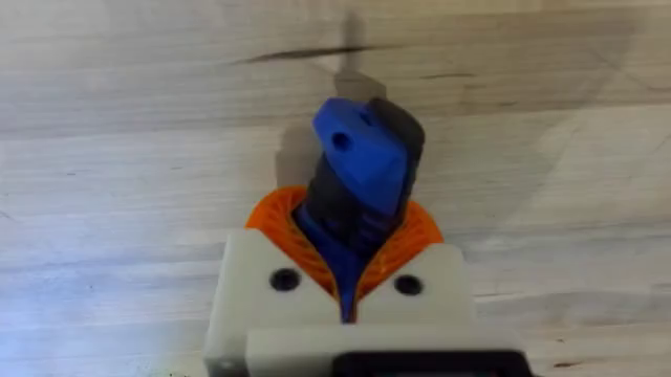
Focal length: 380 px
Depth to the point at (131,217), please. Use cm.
Roughly 22.0 cm from the viewpoint.
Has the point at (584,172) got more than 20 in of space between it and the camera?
nope
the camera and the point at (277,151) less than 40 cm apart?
yep
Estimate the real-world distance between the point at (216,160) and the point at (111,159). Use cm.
It's about 5.4 cm.
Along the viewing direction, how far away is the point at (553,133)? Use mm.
It's roughly 205 mm from the lens.
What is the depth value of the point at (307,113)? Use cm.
19.3 cm or so.
